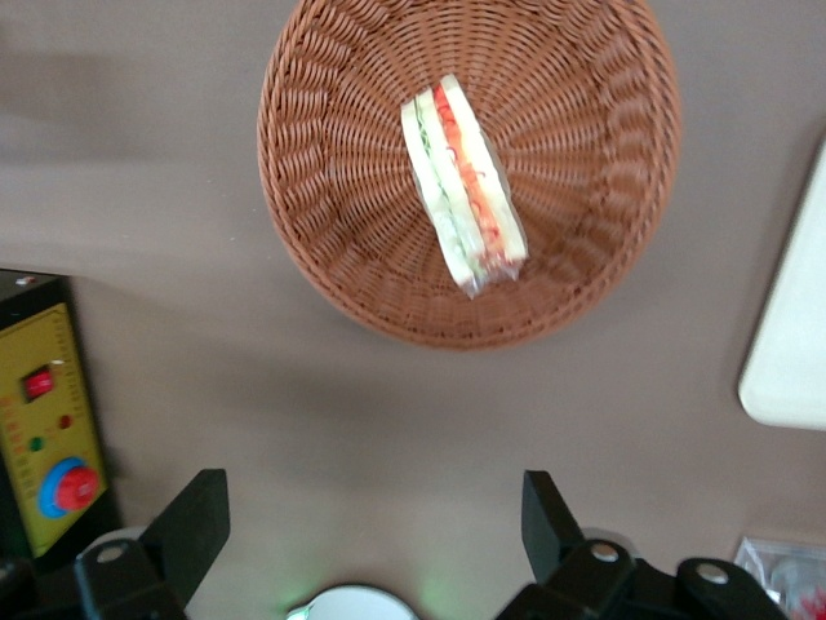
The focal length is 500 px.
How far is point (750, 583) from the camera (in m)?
0.094
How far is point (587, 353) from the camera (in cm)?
45.3
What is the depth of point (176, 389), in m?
0.519
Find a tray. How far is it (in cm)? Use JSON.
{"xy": [790, 349], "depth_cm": 42.7}
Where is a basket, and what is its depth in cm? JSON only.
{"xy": [349, 194], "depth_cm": 41.1}
